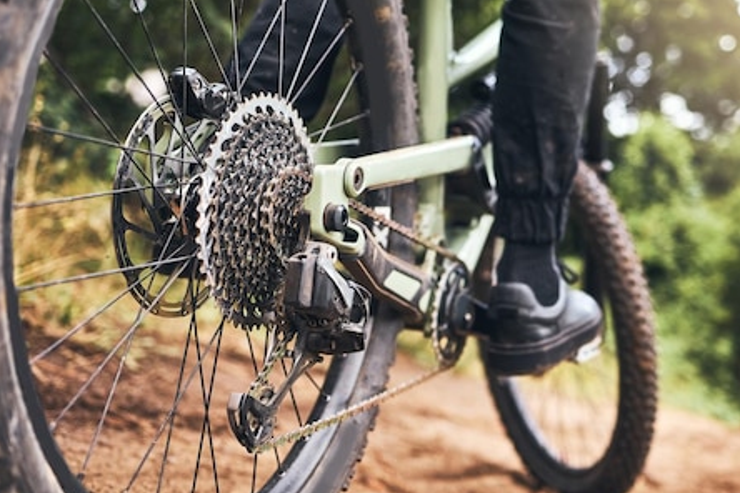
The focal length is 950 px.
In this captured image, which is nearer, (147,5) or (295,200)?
(295,200)

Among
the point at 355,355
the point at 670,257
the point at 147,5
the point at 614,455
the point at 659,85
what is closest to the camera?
the point at 355,355

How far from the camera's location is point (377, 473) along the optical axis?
2162mm

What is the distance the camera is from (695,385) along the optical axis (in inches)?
215

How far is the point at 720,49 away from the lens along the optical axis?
10357mm

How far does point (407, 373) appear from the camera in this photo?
12.6 ft

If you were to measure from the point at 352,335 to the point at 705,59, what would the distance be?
394 inches

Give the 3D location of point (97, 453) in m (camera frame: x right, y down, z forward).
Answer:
(-0.49, 0.37, 1.74)

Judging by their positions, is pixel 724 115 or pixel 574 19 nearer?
pixel 574 19

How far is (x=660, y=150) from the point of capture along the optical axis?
21.3 ft

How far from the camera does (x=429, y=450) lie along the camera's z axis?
2.54 m

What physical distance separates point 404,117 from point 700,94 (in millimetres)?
10523

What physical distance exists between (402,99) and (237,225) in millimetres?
441

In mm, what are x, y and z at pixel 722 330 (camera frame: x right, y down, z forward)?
(2439, 584, 6443)

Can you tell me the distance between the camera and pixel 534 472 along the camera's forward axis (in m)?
2.26

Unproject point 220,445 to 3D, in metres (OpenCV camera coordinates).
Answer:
(-0.32, 0.43, 2.07)

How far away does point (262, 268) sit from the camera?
3.98 feet

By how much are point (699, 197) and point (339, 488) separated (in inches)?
235

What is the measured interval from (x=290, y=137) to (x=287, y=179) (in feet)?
0.19

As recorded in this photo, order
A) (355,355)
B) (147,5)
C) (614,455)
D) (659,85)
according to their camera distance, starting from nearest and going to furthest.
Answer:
(355,355)
(614,455)
(147,5)
(659,85)

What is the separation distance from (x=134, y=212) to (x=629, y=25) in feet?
33.9

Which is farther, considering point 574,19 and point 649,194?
point 649,194

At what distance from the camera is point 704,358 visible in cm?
608
